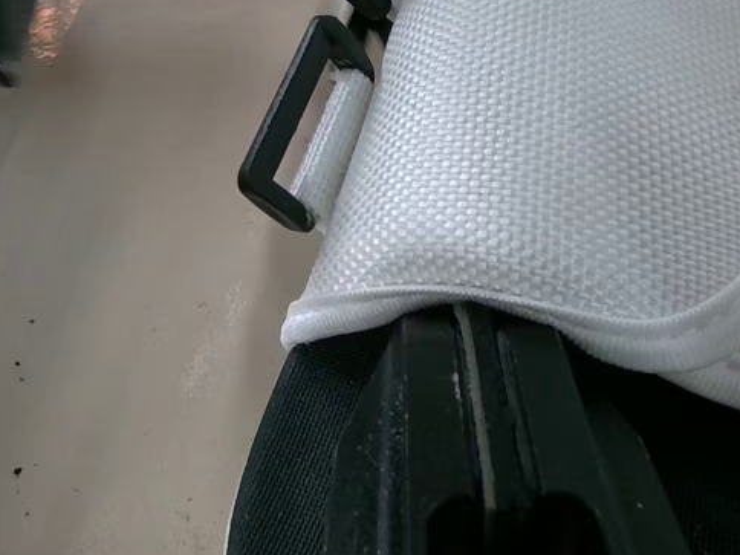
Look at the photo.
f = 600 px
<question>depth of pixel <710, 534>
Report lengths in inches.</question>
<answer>~3in</answer>
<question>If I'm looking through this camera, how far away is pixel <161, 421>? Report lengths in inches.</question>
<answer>~5in</answer>
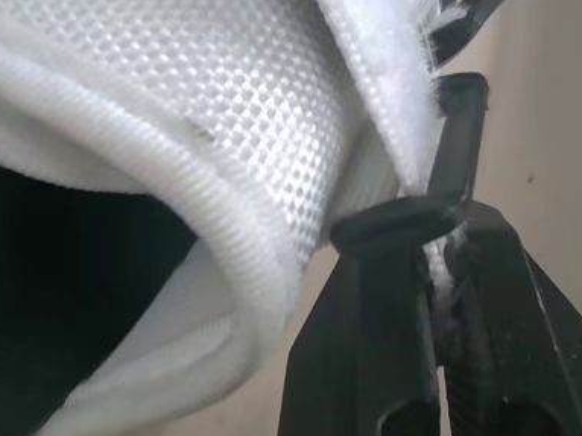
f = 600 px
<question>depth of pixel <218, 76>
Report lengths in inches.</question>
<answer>~3in</answer>
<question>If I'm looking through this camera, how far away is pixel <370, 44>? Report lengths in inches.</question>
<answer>~3in</answer>
